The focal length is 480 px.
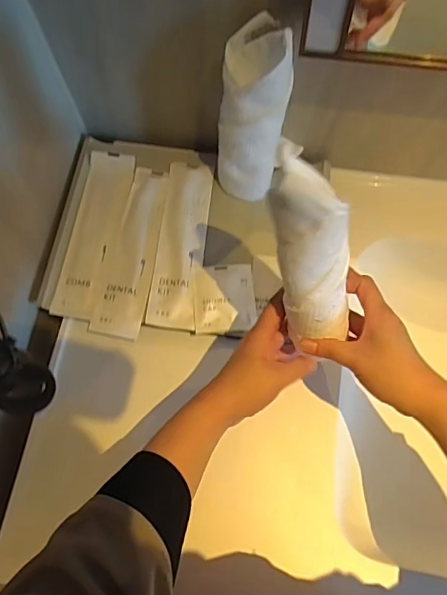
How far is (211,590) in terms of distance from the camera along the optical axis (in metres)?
0.49

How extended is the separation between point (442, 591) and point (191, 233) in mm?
468

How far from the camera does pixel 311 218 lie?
12.64 inches

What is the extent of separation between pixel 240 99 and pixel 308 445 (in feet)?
1.22

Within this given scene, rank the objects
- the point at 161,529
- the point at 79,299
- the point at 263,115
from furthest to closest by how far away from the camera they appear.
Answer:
1. the point at 79,299
2. the point at 263,115
3. the point at 161,529

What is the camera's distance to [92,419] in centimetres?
54.8

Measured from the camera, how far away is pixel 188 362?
56.8cm

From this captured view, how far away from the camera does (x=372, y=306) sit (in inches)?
16.69

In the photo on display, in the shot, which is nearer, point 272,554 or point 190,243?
point 272,554

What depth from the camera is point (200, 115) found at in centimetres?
59.1

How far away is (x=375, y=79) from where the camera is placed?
497mm

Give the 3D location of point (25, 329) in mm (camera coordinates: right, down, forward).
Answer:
(-235, 38, 568)

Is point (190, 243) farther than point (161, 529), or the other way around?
point (190, 243)

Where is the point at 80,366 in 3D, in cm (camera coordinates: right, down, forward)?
(-16.8, 8.2, 56.3)

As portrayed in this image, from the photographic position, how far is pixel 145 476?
1.319 ft

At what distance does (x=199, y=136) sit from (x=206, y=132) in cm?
1.5

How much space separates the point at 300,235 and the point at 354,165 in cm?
32.4

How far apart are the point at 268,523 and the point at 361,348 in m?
0.23

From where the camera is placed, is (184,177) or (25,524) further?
(184,177)

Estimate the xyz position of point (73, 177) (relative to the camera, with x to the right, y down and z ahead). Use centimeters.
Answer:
(-19.3, -15.4, 61.7)

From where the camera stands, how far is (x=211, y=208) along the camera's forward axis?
1.979 feet

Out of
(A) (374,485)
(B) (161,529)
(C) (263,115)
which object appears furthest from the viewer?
(A) (374,485)

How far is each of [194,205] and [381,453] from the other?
44.7 cm
